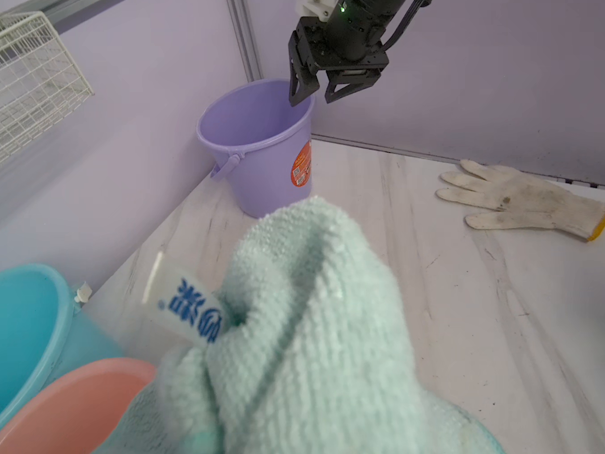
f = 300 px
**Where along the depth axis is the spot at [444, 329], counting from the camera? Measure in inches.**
That's 16.7 inches.

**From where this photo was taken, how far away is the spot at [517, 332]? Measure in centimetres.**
It's 41.4 centimetres away.

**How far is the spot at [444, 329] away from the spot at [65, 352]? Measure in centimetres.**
About 45.7 centimetres.

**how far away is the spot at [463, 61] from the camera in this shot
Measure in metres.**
0.574 metres, roughly.

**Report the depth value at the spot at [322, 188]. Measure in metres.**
Roughly 0.629 metres from the viewpoint.

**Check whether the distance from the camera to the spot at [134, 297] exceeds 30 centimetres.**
yes

